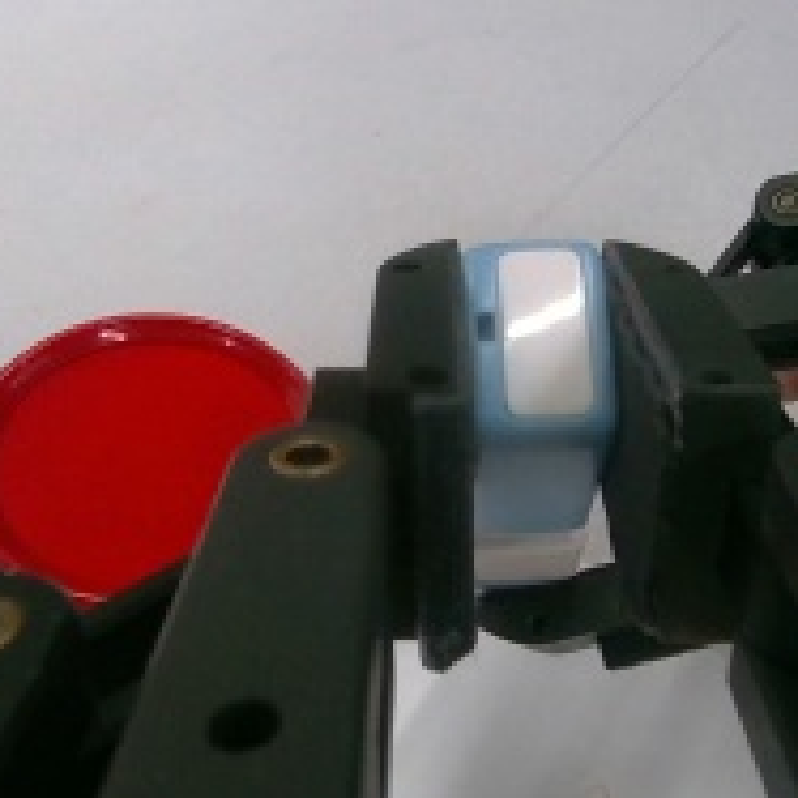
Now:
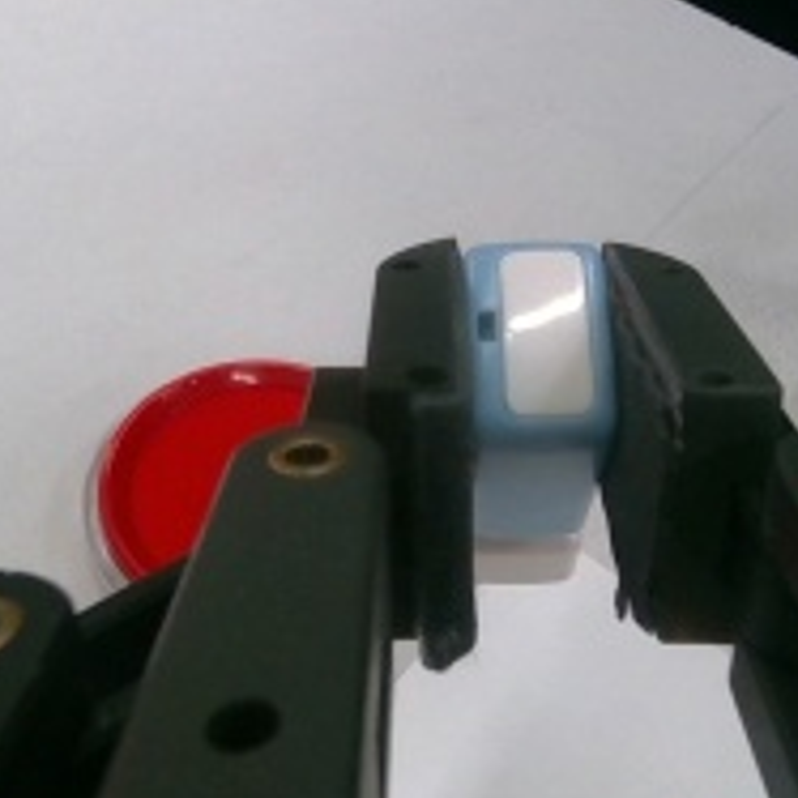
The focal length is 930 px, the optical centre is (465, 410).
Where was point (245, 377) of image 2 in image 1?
[115, 333]
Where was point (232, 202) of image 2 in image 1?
[130, 141]
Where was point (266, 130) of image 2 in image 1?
[172, 61]
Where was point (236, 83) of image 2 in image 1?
[141, 11]
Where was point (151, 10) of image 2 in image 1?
out of view
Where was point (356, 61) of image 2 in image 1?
out of view
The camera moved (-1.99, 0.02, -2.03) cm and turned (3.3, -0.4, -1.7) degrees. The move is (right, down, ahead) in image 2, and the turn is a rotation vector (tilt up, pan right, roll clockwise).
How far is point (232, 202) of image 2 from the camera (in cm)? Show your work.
In image 1: (130, 141)
Lens distortion: small
Corrected for the turn = (130, 141) rotated by (-3.3, 0.4, 1.7) degrees = (149, 189)
Shift in x = 149 - 232 = -83 px
Pixels from centre = 149 - 465 = -316 px
Depth = (focal length * move right - pixels from centre * move ahead) / shift = (930 * (-1.99) - (-316) * (-2.03)) / (-83) = (-1850.7 - 641.48) / (-83) = -2492.18 / (-83) = 30.0 cm
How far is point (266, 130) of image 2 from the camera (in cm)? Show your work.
In image 1: (172, 61)
Lens distortion: small
Corrected for the turn = (172, 61) rotated by (-3.3, 0.4, 1.7) degrees = (194, 113)
Shift in x = 194 - 266 = -72 px
Pixels from centre = 194 - 465 = -271 px
Depth = (focal length * move right - pixels from centre * move ahead) / shift = (930 * (-1.99) - (-271) * (-2.03)) / (-72) = (-1850.7 - 550.13) / (-72) = -2400.83 / (-72) = 33.3 cm
